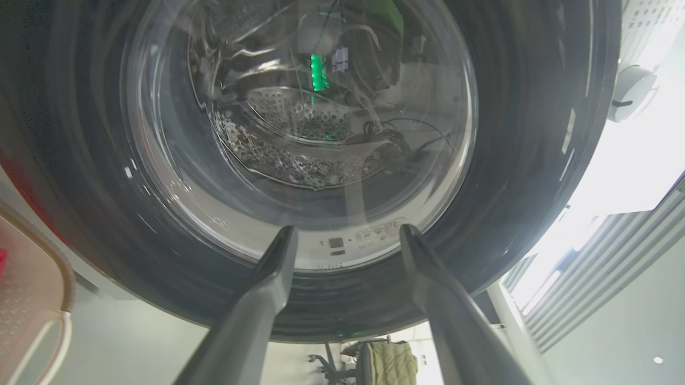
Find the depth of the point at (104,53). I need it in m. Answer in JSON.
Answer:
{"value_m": 0.165}
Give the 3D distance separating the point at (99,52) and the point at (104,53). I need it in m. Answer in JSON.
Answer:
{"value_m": 0.003}
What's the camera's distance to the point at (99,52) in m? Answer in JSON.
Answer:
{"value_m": 0.163}
